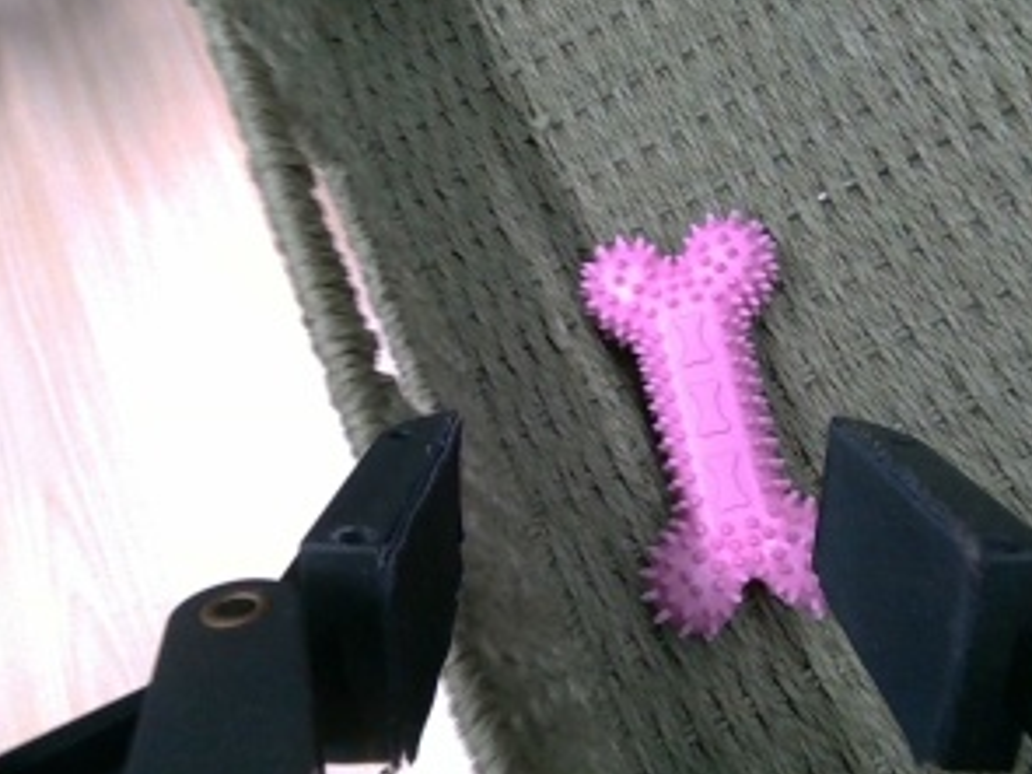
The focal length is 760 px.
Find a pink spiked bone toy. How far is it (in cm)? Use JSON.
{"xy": [676, 306], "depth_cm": 21.6}
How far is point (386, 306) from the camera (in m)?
0.19
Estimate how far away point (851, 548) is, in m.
0.09
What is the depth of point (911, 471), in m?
0.09
